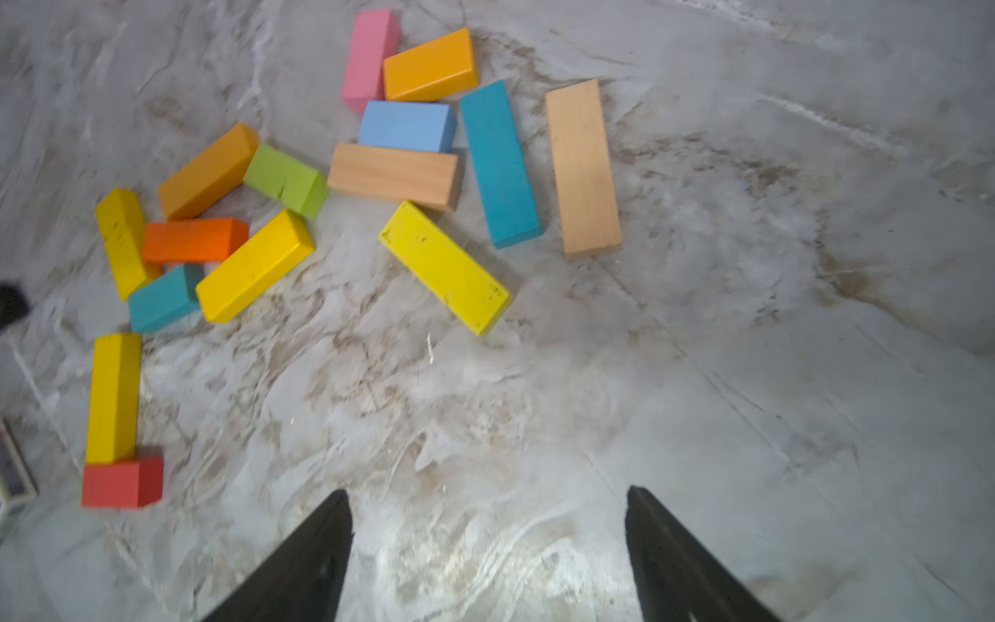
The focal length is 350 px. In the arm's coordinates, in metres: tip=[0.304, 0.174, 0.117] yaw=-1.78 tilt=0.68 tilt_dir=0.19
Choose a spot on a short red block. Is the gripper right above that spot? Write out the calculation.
Short red block: at (121, 482)
Where the gripper would land: (547, 439)
Gap right in the image ≈ -0.303 m
Gap up in the image ≈ -0.044 m
Image right, in the arm's axes = (cos(yaw), sin(yaw)) = (cos(-1.78), sin(-1.78)) = (-0.208, -0.978)
Image up, in the arm's axes = (-sin(yaw), cos(yaw)) = (0.978, -0.208)
Move = gap right × image right + gap up × image up = -0.303 × (-0.208, -0.978) + (-0.044) × (0.978, -0.208) = (0.020, 0.305) m
New position = tip + move = (0.304, 0.174) + (0.020, 0.305) = (0.324, 0.479) m
Distance to move = √(0.020² + 0.305²) = 0.306 m
Lined up (within 0.02 m)? 0.306 ≥ 0.02, so no
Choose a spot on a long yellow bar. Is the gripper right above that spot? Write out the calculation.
Long yellow bar: at (113, 395)
Where the gripper would land: (547, 439)
Gap right in the image ≈ -0.325 m
Gap up in the image ≈ 0.013 m
Image right, in the arm's axes = (cos(yaw), sin(yaw)) = (cos(-1.78), sin(-1.78)) = (-0.208, -0.978)
Image up, in the arm's axes = (-sin(yaw), cos(yaw)) = (0.978, -0.208)
Move = gap right × image right + gap up × image up = -0.325 × (-0.208, -0.978) + 0.013 × (0.978, -0.208) = (0.080, 0.315) m
New position = tip + move = (0.304, 0.174) + (0.080, 0.315) = (0.384, 0.489) m
Distance to move = √(0.080² + 0.315²) = 0.325 m
Lined up (within 0.02 m)? 0.325 ≥ 0.02, so no
